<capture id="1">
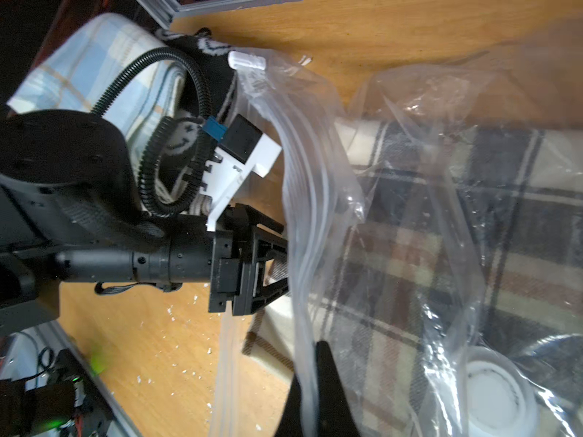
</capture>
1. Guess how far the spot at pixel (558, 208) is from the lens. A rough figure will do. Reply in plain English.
Roughly 18 centimeters from the viewpoint.
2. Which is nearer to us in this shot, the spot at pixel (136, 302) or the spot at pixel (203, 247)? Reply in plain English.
Going with the spot at pixel (203, 247).
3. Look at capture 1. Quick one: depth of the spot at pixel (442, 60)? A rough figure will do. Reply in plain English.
Depth: 28 centimeters.
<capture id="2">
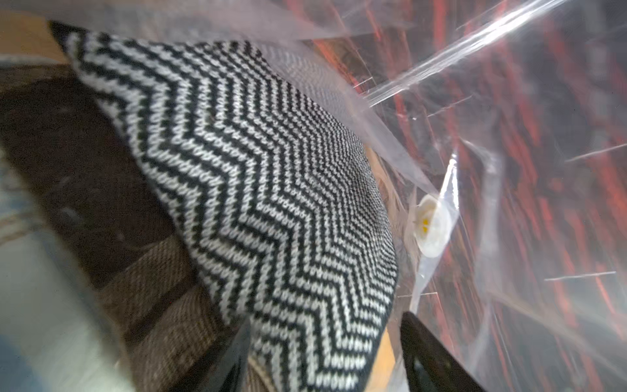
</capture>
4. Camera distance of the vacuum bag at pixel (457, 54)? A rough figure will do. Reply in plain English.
58 centimeters or so.
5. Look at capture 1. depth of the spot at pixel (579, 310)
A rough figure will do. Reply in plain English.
Somewhere near 16 centimeters.
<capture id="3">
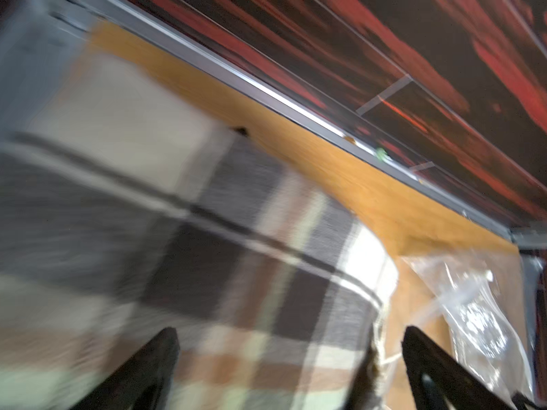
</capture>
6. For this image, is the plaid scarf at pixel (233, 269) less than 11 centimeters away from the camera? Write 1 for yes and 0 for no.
0
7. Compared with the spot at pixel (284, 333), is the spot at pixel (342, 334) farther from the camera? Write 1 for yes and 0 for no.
1
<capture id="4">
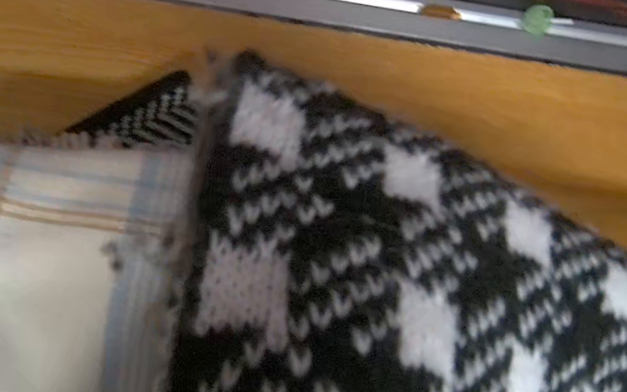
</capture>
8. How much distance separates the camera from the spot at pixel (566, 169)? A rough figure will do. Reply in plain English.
The spot at pixel (566, 169) sits about 45 centimeters away.
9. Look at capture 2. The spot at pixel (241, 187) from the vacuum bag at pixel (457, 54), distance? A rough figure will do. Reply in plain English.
It comes to 71 centimeters.
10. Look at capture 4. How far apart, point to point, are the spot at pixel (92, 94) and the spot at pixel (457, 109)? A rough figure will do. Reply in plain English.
My estimate is 29 centimeters.
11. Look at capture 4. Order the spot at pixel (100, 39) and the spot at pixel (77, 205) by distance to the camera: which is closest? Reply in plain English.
The spot at pixel (77, 205) is closest.
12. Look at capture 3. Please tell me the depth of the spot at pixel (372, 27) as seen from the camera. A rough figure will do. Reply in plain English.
It's roughly 27 centimeters from the lens.
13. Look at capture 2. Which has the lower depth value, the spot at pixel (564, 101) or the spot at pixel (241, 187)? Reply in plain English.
The spot at pixel (241, 187).
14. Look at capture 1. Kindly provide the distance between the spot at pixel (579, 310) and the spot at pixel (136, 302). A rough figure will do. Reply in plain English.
About 56 centimeters, straight-line.
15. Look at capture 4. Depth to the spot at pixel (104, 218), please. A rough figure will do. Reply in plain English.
It's about 23 centimeters away.
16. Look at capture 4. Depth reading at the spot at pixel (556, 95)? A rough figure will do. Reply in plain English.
Maybe 46 centimeters.
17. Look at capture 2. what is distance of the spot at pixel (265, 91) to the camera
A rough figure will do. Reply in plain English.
It's about 16 centimeters away.
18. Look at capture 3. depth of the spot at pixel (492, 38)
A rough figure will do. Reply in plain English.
The depth is 24 centimeters.
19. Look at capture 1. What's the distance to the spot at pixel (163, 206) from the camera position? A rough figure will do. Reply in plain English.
Approximately 19 centimeters.
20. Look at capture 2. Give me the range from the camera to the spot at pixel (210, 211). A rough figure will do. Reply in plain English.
About 10 centimeters.
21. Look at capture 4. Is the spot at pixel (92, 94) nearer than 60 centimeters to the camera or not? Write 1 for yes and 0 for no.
1
